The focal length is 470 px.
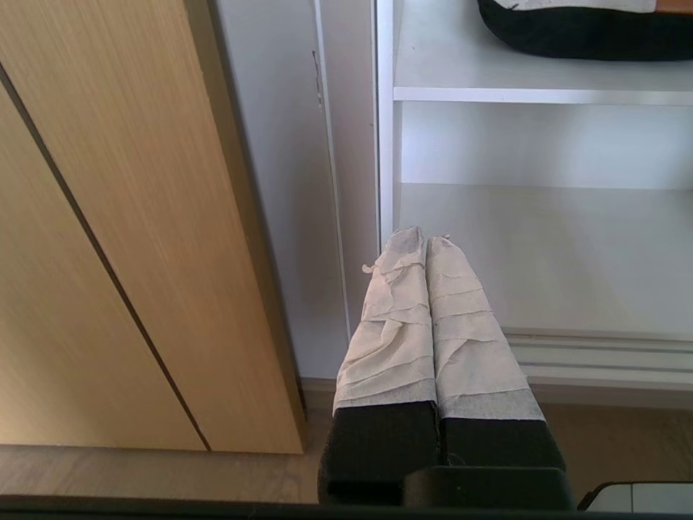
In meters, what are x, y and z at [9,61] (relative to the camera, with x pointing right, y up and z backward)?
(-0.255, 0.150, -0.372)

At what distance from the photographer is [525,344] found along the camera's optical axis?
77.6 centimetres

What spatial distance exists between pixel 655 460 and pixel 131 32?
2.657 feet

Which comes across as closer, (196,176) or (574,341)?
(196,176)

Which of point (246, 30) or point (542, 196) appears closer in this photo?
point (246, 30)

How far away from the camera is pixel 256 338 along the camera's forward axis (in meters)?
0.587

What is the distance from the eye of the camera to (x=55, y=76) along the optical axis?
376 millimetres

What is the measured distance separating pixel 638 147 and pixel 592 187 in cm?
12.7

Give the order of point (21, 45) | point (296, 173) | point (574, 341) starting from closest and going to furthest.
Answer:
point (21, 45)
point (296, 173)
point (574, 341)

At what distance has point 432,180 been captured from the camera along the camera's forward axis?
3.567 ft

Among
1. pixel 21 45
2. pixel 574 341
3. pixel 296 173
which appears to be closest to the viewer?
pixel 21 45

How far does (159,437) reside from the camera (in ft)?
2.619

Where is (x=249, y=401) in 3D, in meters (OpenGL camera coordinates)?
(-0.140, -0.207, -0.689)

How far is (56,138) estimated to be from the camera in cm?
41.5

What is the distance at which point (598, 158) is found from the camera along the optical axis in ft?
3.301

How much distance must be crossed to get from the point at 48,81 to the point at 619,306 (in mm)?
869

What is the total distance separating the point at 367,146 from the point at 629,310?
1.964 feet

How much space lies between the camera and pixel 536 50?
60.9cm

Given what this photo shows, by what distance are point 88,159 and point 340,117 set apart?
0.783 feet

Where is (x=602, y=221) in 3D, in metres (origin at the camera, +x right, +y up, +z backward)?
(0.532, 0.080, -0.945)

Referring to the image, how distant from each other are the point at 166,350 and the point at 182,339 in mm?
43

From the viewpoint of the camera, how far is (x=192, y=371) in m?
0.660

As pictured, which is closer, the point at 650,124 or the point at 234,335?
the point at 234,335
